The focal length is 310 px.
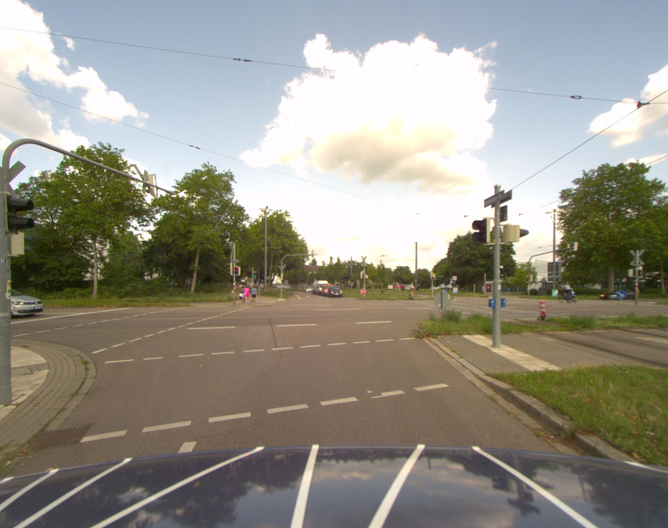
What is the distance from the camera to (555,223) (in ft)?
142

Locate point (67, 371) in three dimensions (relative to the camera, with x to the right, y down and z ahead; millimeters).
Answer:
(-5467, 2192, 5877)

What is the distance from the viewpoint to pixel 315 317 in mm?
15279

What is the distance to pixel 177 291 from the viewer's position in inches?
1407

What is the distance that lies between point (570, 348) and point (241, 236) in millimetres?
32237

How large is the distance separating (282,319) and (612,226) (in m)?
47.2

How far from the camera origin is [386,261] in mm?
50592

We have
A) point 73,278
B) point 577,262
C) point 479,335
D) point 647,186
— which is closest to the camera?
point 479,335

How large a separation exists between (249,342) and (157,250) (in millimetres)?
34774

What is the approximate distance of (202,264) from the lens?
132 ft

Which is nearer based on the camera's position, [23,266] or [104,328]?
[104,328]

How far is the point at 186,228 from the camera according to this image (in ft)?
104

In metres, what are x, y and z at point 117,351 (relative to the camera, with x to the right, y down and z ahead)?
(-5.63, 2.27, 7.58)

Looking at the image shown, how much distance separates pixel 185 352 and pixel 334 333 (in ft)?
15.1

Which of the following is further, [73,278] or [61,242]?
[61,242]

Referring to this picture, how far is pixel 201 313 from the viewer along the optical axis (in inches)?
657

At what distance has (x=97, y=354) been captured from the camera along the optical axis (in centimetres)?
739

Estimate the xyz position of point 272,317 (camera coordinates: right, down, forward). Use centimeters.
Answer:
(-312, 268, 1519)

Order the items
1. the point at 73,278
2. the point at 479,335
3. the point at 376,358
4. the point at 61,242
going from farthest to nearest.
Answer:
the point at 61,242 → the point at 73,278 → the point at 479,335 → the point at 376,358

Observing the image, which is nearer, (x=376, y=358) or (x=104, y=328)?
(x=376, y=358)

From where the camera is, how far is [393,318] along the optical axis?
1457 centimetres

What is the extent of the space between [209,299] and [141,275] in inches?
630

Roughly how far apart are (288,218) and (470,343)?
140ft
